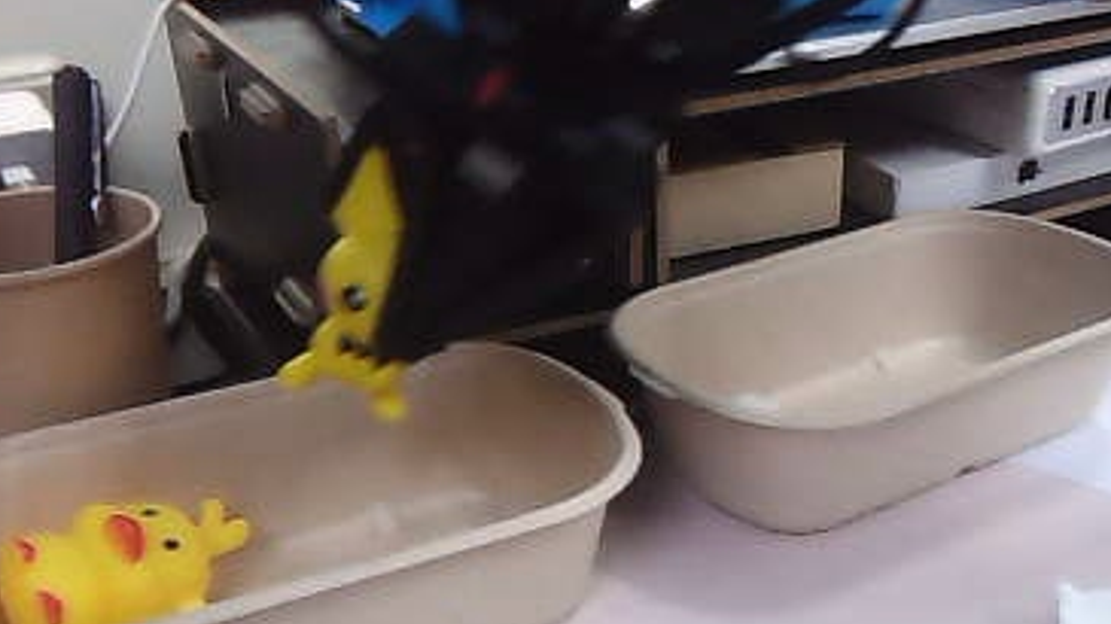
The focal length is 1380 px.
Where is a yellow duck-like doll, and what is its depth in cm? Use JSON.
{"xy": [135, 561], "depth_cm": 35.5}
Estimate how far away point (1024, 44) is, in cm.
49.8
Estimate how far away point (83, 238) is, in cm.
40.6
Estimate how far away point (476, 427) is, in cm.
41.9
